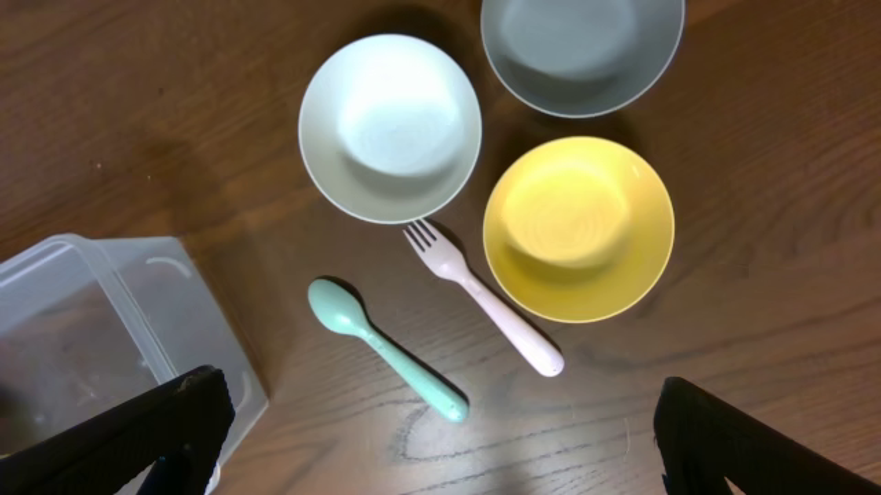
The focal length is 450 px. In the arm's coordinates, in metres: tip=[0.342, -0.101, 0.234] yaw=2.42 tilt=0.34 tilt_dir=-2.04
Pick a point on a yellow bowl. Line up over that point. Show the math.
Yellow bowl: at (580, 208)
Spot straight below the gripper: (467, 262)
Error right in the picture ≈ 0.082 m
Error up in the picture ≈ 0.040 m
Picture right, in the arm's axes = (cos(yaw), sin(yaw)) = (cos(2.42), sin(2.42)) = (-0.751, 0.661)
Picture up, in the arm's axes = (-sin(yaw), cos(yaw)) = (-0.661, -0.751)
Move = error right * picture right + error up * picture up = 0.082 * (-0.751, 0.661) + 0.040 * (-0.661, -0.751) = (-0.088, 0.024) m
New position = tip + move = (0.342, -0.101) + (-0.088, 0.024) = (0.254, -0.077) m
Length of the move = sqrt((-0.088)^2 + 0.024^2) = 0.091 m
Lined up already (within 0.02 m)? 0.091 >= 0.02, so no
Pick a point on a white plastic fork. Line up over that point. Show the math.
White plastic fork: at (438, 253)
Spot straight below the gripper: (467, 262)
Error right in the picture ≈ -0.022 m
Error up in the picture ≈ 0.006 m
Picture right, in the arm's axes = (cos(yaw), sin(yaw)) = (cos(2.42), sin(2.42)) = (-0.751, 0.661)
Picture up, in the arm's axes = (-sin(yaw), cos(yaw)) = (-0.661, -0.751)
Move = error right * picture right + error up * picture up = -0.022 * (-0.751, 0.661) + 0.006 * (-0.661, -0.751) = (0.013, -0.019) m
New position = tip + move = (0.342, -0.101) + (0.013, -0.019) = (0.355, -0.120) m
Length of the move = sqrt(0.013^2 + (-0.019)^2) = 0.023 m
Lined up already (within 0.02 m)? 0.023 >= 0.02, so no
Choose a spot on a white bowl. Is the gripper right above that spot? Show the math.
White bowl: at (390, 110)
Spot straight below the gripper: (467, 262)
Error right in the picture ≈ -0.057 m
Error up in the picture ≈ 0.111 m
Picture right, in the arm's axes = (cos(yaw), sin(yaw)) = (cos(2.42), sin(2.42)) = (-0.751, 0.661)
Picture up, in the arm's axes = (-sin(yaw), cos(yaw)) = (-0.661, -0.751)
Move = error right * picture right + error up * picture up = -0.057 * (-0.751, 0.661) + 0.111 * (-0.661, -0.751) = (-0.031, -0.121) m
New position = tip + move = (0.342, -0.101) + (-0.031, -0.121) = (0.311, -0.222) m
Length of the move = sqrt((-0.031)^2 + (-0.121)^2) = 0.125 m
Lined up (within 0.02 m)? 0.125 >= 0.02, so no
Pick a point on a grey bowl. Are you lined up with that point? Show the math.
Grey bowl: at (580, 52)
Spot straight below the gripper: (467, 262)
Error right in the picture ≈ 0.078 m
Error up in the picture ≈ 0.149 m
Picture right, in the arm's axes = (cos(yaw), sin(yaw)) = (cos(2.42), sin(2.42)) = (-0.751, 0.661)
Picture up, in the arm's axes = (-sin(yaw), cos(yaw)) = (-0.661, -0.751)
Move = error right * picture right + error up * picture up = 0.078 * (-0.751, 0.661) + 0.149 * (-0.661, -0.751) = (-0.157, -0.060) m
New position = tip + move = (0.342, -0.101) + (-0.157, -0.060) = (0.185, -0.161) m
Length of the move = sqrt((-0.157)^2 + (-0.060)^2) = 0.168 m
Lined up (within 0.02 m)? 0.168 >= 0.02, so no
